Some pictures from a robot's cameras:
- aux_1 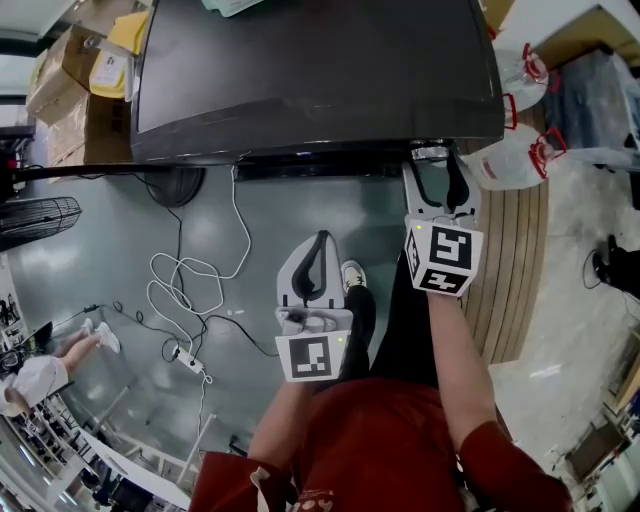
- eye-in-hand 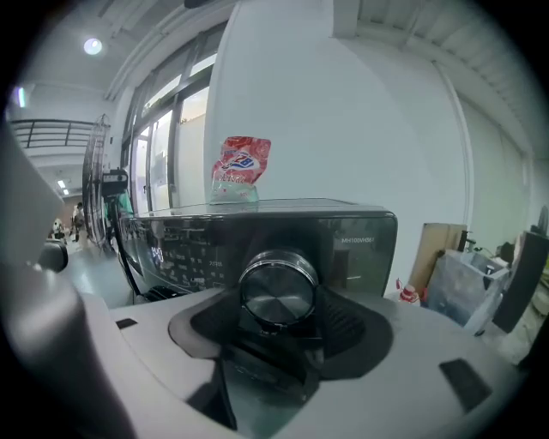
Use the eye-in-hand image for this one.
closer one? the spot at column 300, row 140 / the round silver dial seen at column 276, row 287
round silver dial seen at column 276, row 287
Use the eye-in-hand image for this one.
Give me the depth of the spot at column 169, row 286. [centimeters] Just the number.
14.9
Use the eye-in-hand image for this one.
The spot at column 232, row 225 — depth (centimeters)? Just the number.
11.1
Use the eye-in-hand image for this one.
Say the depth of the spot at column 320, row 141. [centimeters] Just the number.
75.2
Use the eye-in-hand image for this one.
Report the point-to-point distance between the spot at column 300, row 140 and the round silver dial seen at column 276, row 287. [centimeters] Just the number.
91.9
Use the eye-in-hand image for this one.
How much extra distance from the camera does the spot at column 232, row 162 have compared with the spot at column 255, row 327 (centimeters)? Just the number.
32.5
